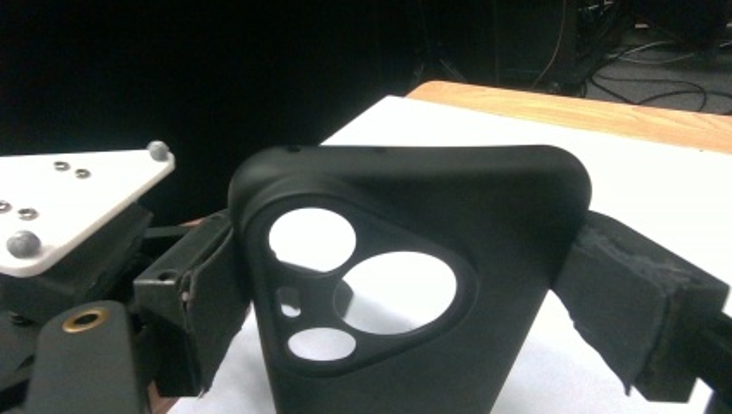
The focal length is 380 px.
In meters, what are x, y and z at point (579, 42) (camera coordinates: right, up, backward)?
(0.840, 0.644, -1.461)

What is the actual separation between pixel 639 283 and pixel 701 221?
30.0 cm

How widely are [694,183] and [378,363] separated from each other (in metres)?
0.352

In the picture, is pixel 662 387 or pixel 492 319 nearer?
pixel 662 387

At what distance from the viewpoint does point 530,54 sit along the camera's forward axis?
1402 mm

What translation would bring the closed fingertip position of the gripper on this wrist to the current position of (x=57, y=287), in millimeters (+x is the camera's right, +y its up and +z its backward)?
(-107, -19, -7)

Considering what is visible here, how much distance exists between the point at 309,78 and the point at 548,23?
33.99 inches

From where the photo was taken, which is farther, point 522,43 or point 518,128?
point 522,43

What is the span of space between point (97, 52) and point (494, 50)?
1.204 m

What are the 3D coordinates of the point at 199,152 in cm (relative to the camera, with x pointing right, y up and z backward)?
(-42.9, 13.9, -96.8)

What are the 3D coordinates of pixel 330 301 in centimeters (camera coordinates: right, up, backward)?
(-0.8, -2.2, -8.7)

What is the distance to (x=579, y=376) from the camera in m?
0.229

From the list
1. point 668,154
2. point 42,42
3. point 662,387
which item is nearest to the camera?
point 662,387

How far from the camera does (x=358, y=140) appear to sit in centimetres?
51.7

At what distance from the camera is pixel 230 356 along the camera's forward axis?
0.312 metres

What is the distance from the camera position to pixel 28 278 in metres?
0.114

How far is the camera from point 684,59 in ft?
4.968

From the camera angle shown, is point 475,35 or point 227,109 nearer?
point 227,109

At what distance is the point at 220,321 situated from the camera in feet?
0.255

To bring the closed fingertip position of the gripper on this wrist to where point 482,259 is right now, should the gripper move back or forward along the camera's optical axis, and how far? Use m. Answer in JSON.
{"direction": "back", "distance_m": 0.029}

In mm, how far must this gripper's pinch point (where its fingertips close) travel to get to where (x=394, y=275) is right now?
222

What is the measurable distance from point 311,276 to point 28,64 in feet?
2.907

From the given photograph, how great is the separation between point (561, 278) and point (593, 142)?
36.3cm

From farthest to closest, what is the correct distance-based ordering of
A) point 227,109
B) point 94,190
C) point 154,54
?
1. point 227,109
2. point 154,54
3. point 94,190

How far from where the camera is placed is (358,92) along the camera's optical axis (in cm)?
137.1

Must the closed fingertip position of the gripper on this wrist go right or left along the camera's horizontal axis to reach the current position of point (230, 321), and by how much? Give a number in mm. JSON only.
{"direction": "left", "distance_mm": 39}

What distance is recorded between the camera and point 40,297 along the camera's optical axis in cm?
11.9
